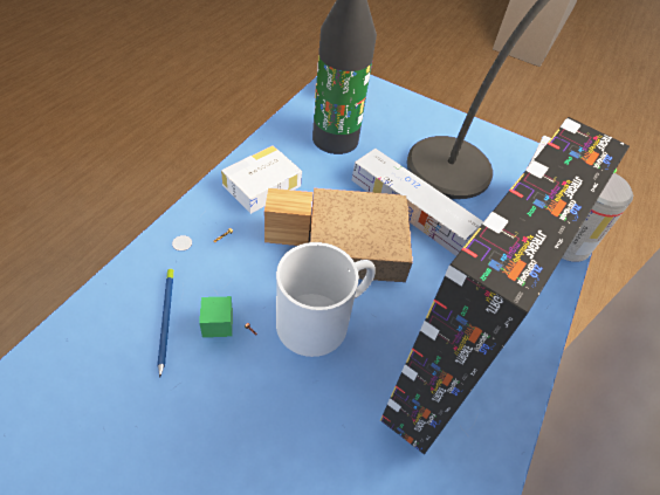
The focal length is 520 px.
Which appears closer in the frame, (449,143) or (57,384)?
(57,384)

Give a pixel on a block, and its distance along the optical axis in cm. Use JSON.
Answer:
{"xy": [287, 217], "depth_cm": 65.1}

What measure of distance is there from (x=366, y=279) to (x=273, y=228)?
14.5 centimetres

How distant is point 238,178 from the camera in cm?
71.9

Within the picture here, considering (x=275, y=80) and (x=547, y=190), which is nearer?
(x=547, y=190)

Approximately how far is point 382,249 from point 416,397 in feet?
0.712

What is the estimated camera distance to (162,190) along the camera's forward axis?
74.71 inches

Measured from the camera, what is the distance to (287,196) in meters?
0.664

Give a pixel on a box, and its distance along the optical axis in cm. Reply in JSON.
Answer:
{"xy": [420, 200], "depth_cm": 71.4}

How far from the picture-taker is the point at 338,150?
0.808 meters

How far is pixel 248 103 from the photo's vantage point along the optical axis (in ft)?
7.397

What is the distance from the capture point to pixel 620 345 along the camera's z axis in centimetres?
86.9

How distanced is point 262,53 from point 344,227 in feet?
6.853

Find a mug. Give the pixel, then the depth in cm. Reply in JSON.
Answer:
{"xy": [317, 287], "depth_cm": 63.3}

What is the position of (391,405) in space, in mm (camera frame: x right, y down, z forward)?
(61, 157, 518)

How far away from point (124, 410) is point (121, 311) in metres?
0.120

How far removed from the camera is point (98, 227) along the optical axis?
1768 millimetres

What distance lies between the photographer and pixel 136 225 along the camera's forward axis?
1.788 metres

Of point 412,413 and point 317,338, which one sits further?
point 317,338

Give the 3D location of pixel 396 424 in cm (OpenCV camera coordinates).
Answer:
(6.8, 18.2, 53.8)
